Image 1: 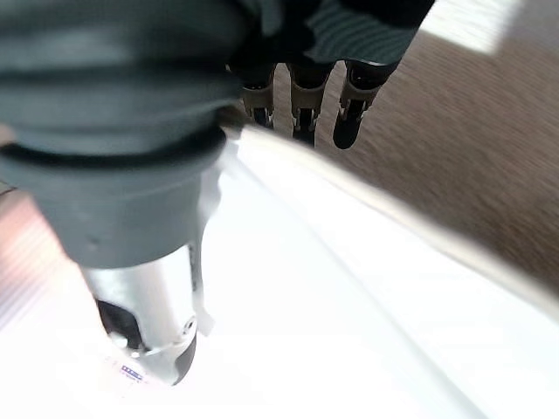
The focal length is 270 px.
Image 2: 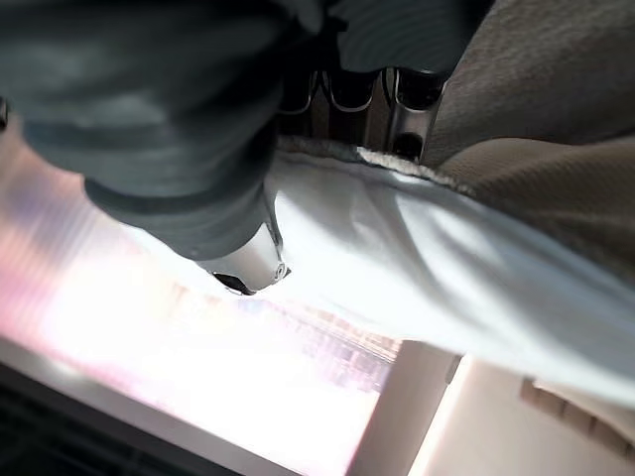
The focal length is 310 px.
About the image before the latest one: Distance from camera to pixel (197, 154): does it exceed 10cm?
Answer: Nope.
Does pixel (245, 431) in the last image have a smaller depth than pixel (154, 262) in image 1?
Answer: Nope.
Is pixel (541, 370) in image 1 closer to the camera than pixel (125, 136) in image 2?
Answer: Nope.
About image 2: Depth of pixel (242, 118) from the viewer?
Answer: 6.8cm.
